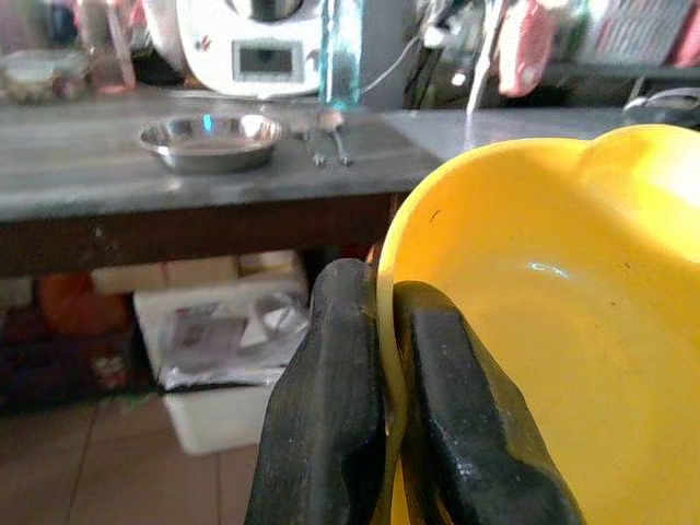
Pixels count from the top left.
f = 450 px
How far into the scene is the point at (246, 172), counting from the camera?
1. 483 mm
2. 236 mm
1.
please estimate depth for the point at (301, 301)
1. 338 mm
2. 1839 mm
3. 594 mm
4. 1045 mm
4.
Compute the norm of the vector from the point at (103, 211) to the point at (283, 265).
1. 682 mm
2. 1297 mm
1.
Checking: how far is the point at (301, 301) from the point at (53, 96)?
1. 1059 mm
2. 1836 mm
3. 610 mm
3.
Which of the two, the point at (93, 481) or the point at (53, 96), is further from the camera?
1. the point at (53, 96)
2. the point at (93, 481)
2.
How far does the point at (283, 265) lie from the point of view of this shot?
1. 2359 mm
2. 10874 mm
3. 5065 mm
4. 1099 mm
4.
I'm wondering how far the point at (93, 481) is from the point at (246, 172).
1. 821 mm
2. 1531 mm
1.
